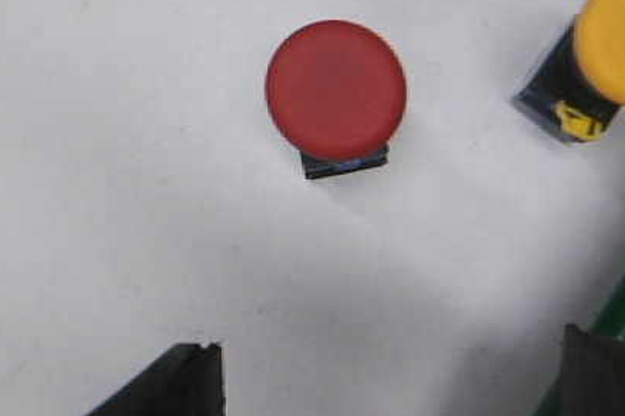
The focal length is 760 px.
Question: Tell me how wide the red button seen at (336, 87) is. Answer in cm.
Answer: 3.7 cm

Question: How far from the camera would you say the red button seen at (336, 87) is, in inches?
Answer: 8.1 in

